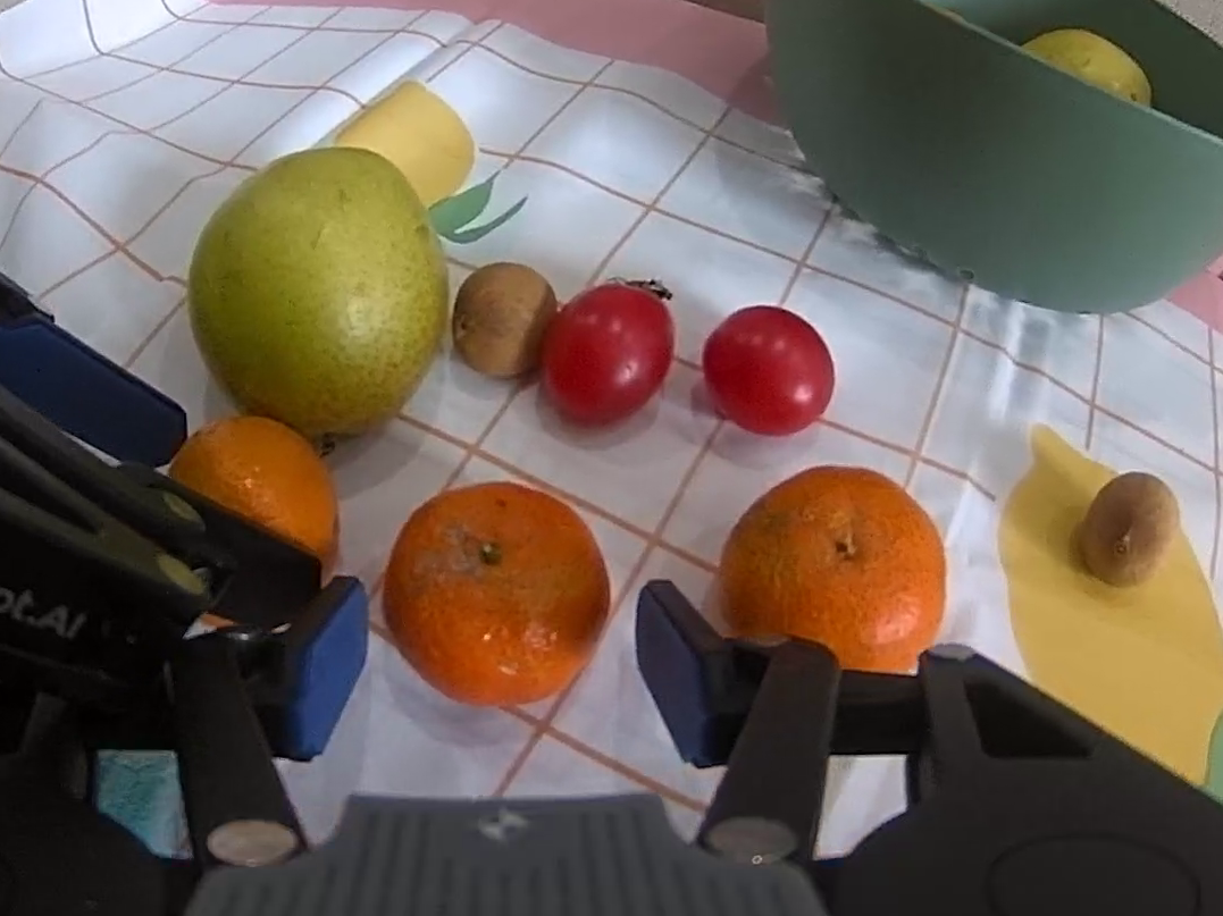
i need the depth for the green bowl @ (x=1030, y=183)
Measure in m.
0.169
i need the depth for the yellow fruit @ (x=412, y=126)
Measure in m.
0.278
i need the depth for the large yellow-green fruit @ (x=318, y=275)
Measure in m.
0.176
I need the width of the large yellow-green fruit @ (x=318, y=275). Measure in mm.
60
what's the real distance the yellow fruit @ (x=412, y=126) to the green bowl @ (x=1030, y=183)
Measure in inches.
7.6
